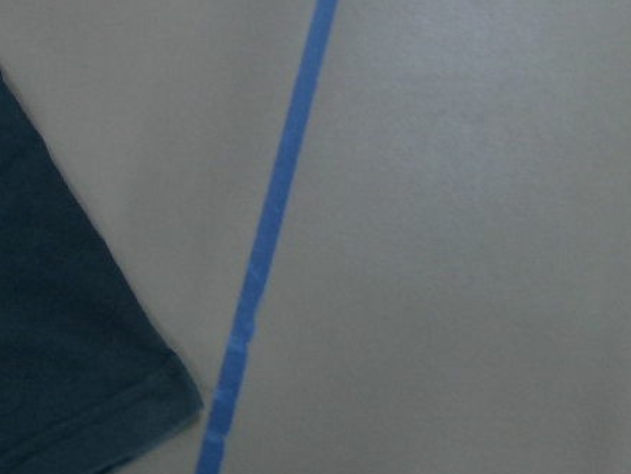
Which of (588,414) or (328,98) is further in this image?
(328,98)

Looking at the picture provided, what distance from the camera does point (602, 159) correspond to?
30.1 centimetres

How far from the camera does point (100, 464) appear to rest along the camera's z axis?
0.273 meters

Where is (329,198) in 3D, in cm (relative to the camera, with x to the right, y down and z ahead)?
(0.6, -1.7, 29.7)

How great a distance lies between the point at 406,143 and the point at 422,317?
77 millimetres

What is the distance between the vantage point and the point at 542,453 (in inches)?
10.87

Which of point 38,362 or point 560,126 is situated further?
point 560,126

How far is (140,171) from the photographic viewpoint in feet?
0.982

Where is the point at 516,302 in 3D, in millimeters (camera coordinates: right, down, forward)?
(84, 27, 288)

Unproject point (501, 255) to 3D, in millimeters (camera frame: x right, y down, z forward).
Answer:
(80, 8, 292)

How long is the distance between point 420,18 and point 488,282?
128 mm

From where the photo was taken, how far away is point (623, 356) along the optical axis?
11.17 inches

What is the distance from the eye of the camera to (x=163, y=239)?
11.54 inches

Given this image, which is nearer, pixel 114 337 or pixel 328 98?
pixel 114 337

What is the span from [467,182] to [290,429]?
0.130 meters

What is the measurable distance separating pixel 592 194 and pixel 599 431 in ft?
0.324

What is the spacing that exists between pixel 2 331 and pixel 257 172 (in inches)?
5.14

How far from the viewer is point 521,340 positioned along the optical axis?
28.5 centimetres

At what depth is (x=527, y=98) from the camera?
0.307 meters

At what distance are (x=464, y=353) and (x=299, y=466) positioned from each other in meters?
0.082

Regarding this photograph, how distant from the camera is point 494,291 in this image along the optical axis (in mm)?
289
